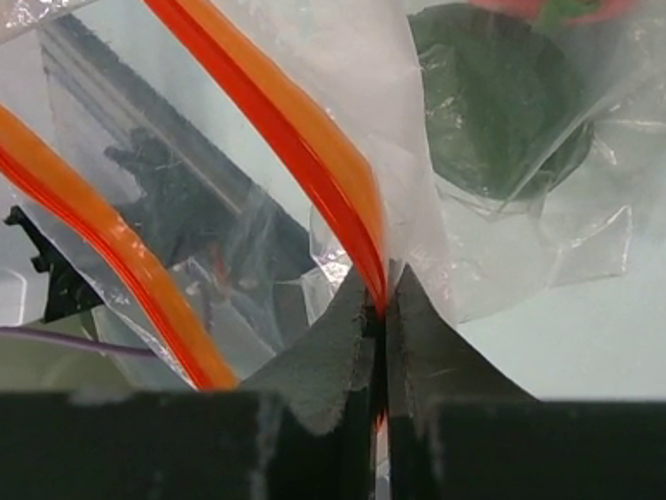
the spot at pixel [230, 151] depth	52 cm.
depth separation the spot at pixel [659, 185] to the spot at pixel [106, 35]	35 cm.
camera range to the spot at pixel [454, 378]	8 cm.
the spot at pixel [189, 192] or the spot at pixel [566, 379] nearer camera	The spot at pixel [566, 379].
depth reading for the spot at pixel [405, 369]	9 cm.
